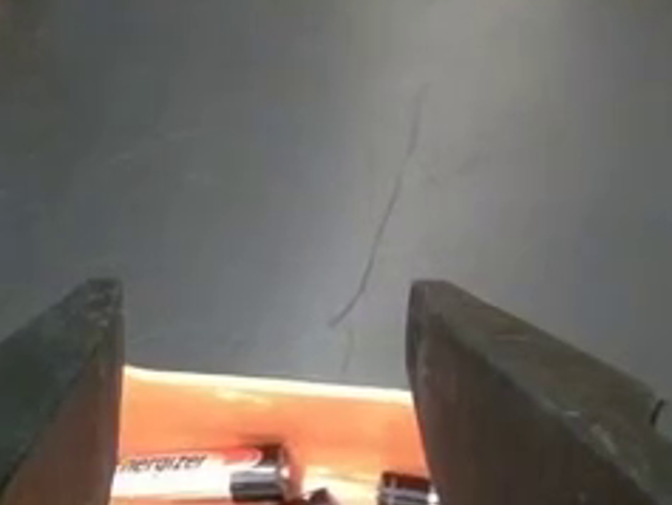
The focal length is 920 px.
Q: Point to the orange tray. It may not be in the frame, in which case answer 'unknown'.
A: (x=245, y=412)
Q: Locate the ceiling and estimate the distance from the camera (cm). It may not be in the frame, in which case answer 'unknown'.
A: unknown
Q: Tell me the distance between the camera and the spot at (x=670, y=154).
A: about 29.1 cm
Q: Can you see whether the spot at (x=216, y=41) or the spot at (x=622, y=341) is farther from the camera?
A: the spot at (x=216, y=41)
